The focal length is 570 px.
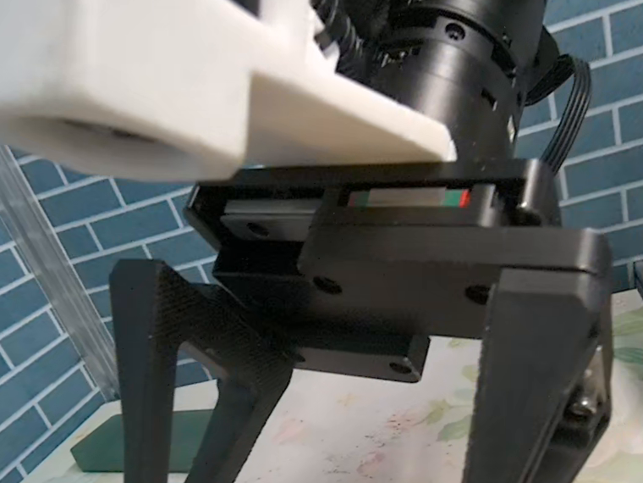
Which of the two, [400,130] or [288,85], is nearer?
[288,85]

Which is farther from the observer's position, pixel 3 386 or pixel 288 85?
pixel 3 386

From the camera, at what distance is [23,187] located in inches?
31.74

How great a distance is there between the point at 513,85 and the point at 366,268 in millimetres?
70

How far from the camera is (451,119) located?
139 mm

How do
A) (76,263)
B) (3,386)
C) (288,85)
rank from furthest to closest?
(76,263)
(3,386)
(288,85)

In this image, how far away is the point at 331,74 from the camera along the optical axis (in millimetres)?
96

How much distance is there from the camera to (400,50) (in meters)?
0.15

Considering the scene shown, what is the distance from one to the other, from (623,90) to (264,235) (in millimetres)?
557

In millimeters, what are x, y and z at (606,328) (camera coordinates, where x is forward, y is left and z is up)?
(97, -52, -15)

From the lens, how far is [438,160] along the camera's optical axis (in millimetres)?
119

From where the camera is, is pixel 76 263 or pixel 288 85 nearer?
pixel 288 85

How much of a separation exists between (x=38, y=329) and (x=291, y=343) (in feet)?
2.37

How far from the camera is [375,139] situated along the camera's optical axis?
0.11 metres

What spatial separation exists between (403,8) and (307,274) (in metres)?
0.07

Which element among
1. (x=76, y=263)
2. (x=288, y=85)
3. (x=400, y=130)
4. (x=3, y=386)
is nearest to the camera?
(x=288, y=85)

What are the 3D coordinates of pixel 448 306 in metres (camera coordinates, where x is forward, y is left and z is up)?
(0.118, -0.027, -0.013)

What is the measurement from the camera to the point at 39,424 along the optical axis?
2.454 ft

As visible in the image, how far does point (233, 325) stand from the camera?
0.16m

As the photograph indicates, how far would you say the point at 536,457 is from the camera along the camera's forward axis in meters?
0.09

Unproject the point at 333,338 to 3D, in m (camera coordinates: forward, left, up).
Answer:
(0.156, -0.004, -0.025)

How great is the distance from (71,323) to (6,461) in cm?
18.8

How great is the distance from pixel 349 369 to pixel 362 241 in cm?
5.6
